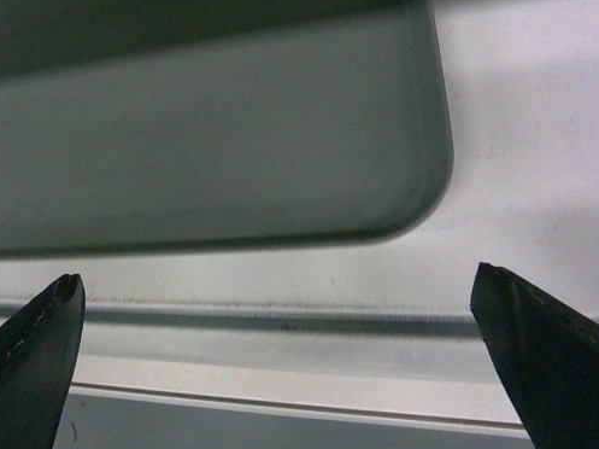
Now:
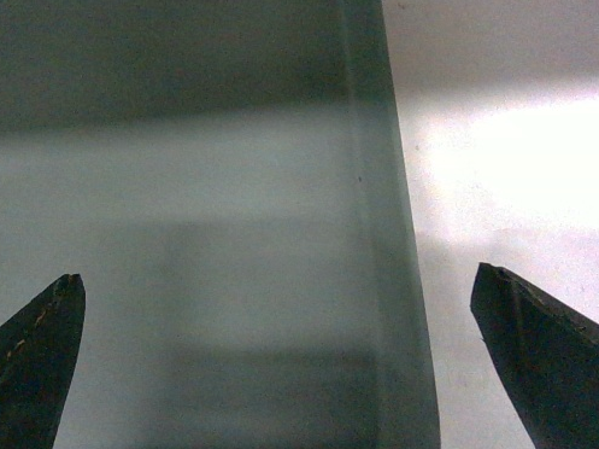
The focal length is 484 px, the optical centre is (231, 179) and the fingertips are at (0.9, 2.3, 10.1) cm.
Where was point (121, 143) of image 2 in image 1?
[259, 42]
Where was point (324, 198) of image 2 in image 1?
[387, 63]
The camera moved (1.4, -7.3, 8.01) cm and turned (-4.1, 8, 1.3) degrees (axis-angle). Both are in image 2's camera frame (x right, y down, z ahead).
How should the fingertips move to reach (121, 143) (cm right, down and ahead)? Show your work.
Match in image 1: (259, 42)
Lens distortion: small
With the camera's turn undone = (259, 42) rotated by (4.1, -8, -1.3) degrees = (188, 4)
Parallax in y = 4 - 143 = -139 px
Pixels from centre = 4 - 179 = -175 px
Depth = (focal length * move down - pixels from centre * move ahead) / parallax = (484 * (-7.3) - (-175) * 8.01) / (-139) = (-3533.2 - (-1401.75)) / (-139) = -2131.45 / (-139) = 15.3 cm
Right of the camera = (x - centre x) * depth / focal length = (121 - 231) * 15.3 / 484 = -3.5 cm
Down from the camera = (y - centre y) * depth / focal length = (143 - 179) * 15.3 / 484 = -1.1 cm
Offset = (right, down, depth) - fingertips = (-3.5, -1.1, 15.3) - (0.9, 2.3, 10.1) = (-4.4, -3.4, 5.2) cm
If I closed now, would that point be between the fingertips? no
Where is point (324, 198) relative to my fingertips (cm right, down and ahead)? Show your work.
Match in image 1: (387, 63)
Lens distortion: small
With the camera's turn undone = (387, 63) rotated by (4.1, -8, -1.3) degrees = (314, 28)
Parallax in y = 28 - 198 = -170 px
Pixels from centre = 28 - 179 = -151 px
Depth = (focal length * move down - pixels from centre * move ahead) / parallax = (484 * (-7.3) - (-151) * 8.01) / (-170) = (-3533.2 - (-1209.51)) / (-170) = -2323.69 / (-170) = 13.7 cm
Right of the camera = (x - centre x) * depth / focal length = (324 - 231) * 13.7 / 484 = 2.6 cm
Down from the camera = (y - centre y) * depth / focal length = (198 - 179) * 13.7 / 484 = 0.5 cm
Offset = (right, down, depth) - fingertips = (2.6, 0.5, 13.7) - (0.9, 2.3, 10.1) = (1.7, -1.8, 3.6) cm
If I closed now, would that point be between the fingertips? no
